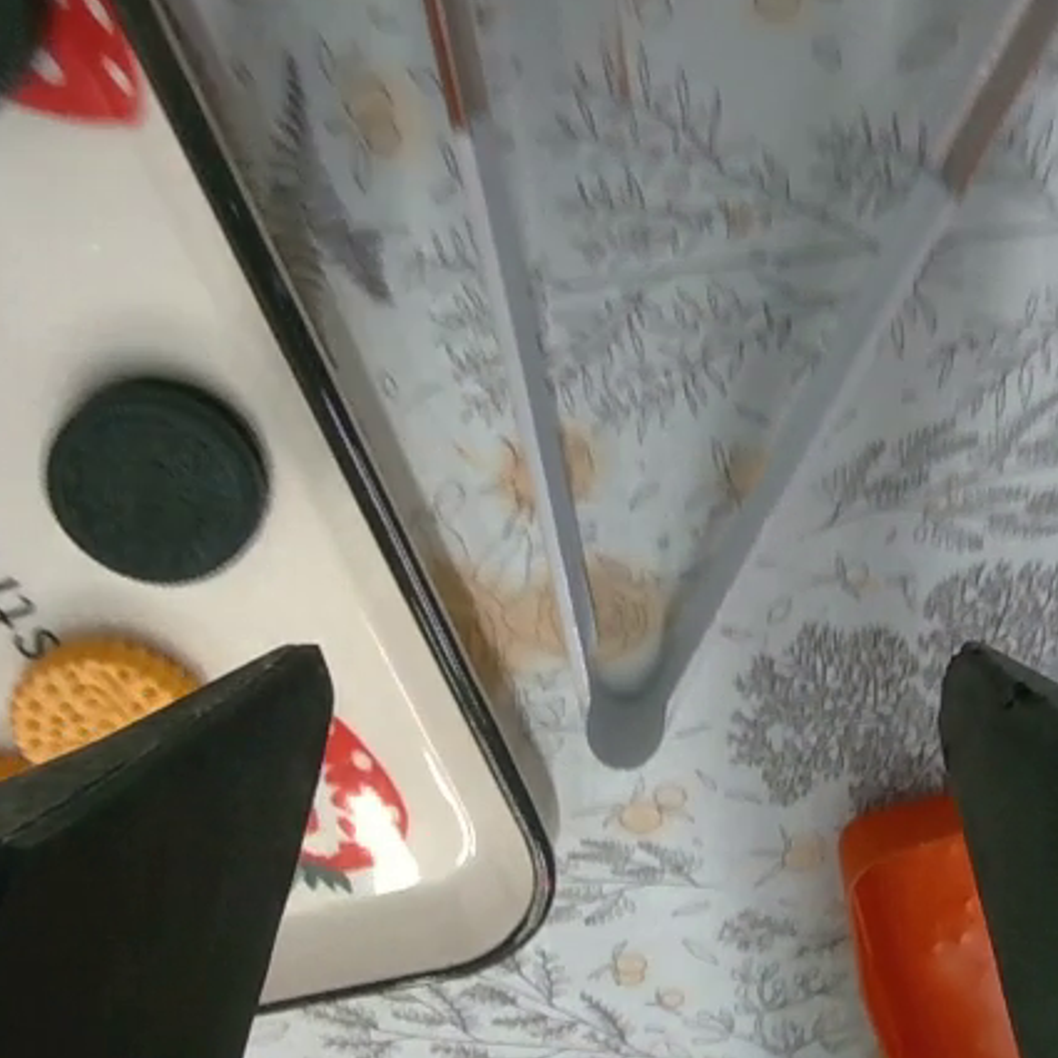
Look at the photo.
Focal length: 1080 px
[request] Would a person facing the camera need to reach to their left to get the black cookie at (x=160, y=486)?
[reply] no
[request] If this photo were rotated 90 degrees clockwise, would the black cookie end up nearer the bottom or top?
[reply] top
